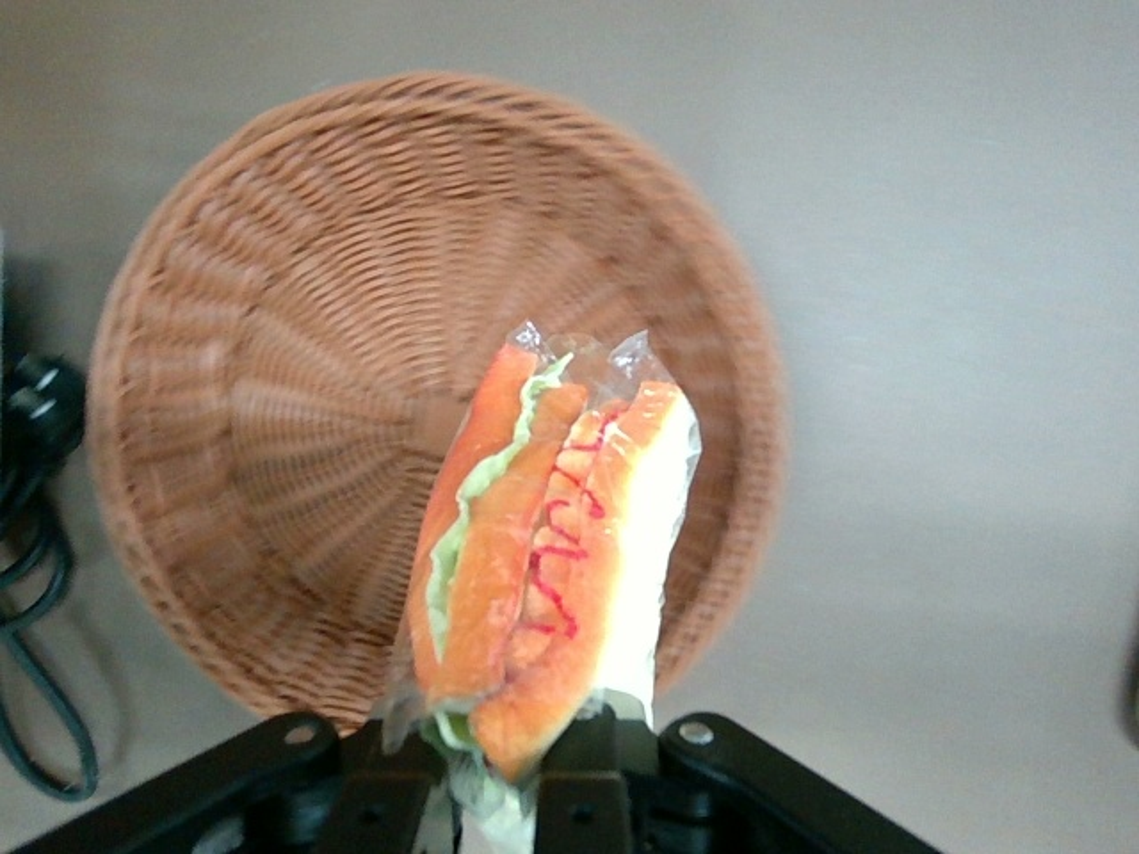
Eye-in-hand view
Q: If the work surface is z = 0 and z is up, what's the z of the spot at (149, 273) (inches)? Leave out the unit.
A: 2.1
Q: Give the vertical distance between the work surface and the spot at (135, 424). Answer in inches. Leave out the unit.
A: 1.9
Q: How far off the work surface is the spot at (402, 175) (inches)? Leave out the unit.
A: 1.0
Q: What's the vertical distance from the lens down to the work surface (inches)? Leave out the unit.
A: 13.5
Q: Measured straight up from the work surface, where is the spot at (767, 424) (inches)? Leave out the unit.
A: 2.3
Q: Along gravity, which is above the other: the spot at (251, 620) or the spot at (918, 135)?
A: spot at (251, 620)
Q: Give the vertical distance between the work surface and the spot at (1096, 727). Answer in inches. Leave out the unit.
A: 0.0
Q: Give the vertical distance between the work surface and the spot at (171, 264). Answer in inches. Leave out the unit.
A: 1.9
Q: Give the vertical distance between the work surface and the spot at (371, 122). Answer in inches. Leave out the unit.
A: 2.0
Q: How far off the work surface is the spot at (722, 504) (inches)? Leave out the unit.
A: 1.9
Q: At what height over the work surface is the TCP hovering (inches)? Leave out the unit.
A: 7.3
